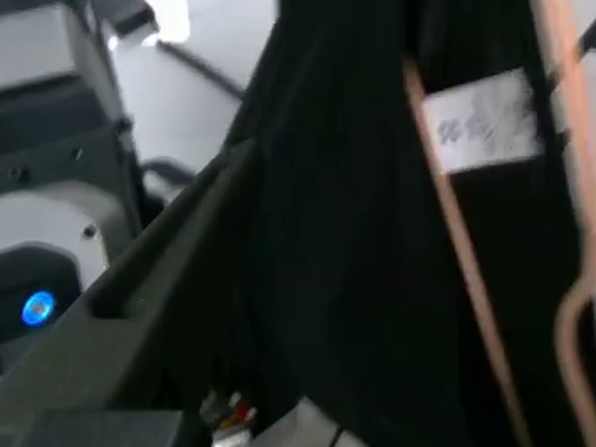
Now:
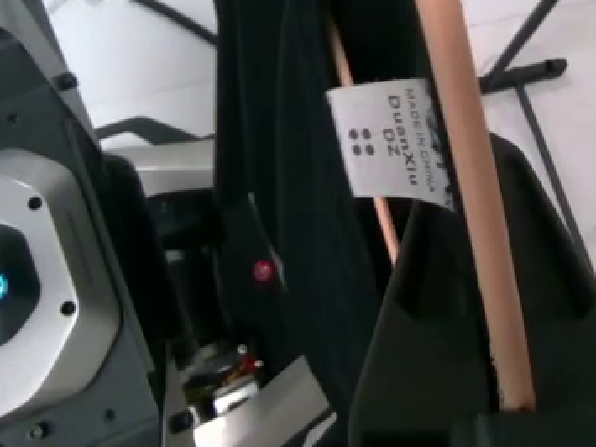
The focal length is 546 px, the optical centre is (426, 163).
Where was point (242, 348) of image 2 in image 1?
[236, 396]
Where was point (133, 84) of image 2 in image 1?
[155, 129]
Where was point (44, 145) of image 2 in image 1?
[101, 179]
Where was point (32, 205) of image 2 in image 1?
[87, 233]
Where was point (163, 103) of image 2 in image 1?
[180, 148]
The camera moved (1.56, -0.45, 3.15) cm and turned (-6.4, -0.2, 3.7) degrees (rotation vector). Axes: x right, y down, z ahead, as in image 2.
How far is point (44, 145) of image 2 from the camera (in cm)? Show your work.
In image 1: (101, 179)
Lens distortion: small
With the camera's turn undone = (101, 179) rotated by (6.4, 0.2, -3.7) degrees = (103, 139)
Shift in x = 103 − 44 = 59 px
Pixels from centre = 103 − 426 = -323 px
Depth = (focal length × move right − pixels from centre × move ahead) ÷ shift = (546 × 1.56 − (-323) × 3.15) ÷ 59 = (851.76 − (-1017.45)) ÷ 59 = 1869.21 ÷ 59 = 31.7 cm
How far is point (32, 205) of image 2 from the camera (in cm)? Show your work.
In image 1: (87, 233)
Lens distortion: small
With the camera's turn undone = (87, 233) rotated by (6.4, 0.2, -3.7) degrees = (96, 193)
Shift in x = 96 − 32 = 64 px
Pixels from centre = 96 − 426 = -330 px
Depth = (focal length × move right − pixels from centre × move ahead) ÷ shift = (546 × 1.56 − (-330) × 3.15) ÷ 64 = (851.76 − (-1039.5)) ÷ 64 = 1891.26 ÷ 64 = 29.6 cm
